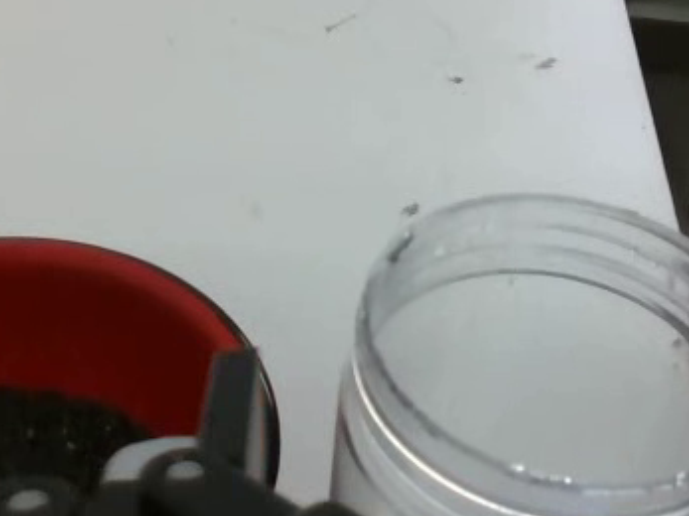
<question>Estimate, in the real 3D scene, the distance from the spot at (245,137) to the spot at (247,324).</question>
<answer>11.1 cm.</answer>
<question>What's the distance to the spot at (408,513) from the camera position?</question>
<answer>16.7 cm.</answer>
<question>How much greater is the camera distance to the spot at (20,213) than to the spot at (134,346)?</question>
<answer>10.6 cm.</answer>
<question>What distance is there between the spot at (134,346) and the spot at (408,513)?</question>
<answer>20.2 cm.</answer>
<question>distance camera the spot at (82,6)</question>
<answer>57.8 cm.</answer>
<question>What's the camera's distance to the spot at (245,137)?</question>
<answer>50.6 cm.</answer>
<question>Depth of the spot at (76,278) from the viewer?</question>
<answer>35.4 cm.</answer>
<question>The spot at (247,324): less than 100 cm from camera?</question>
<answer>Yes.</answer>
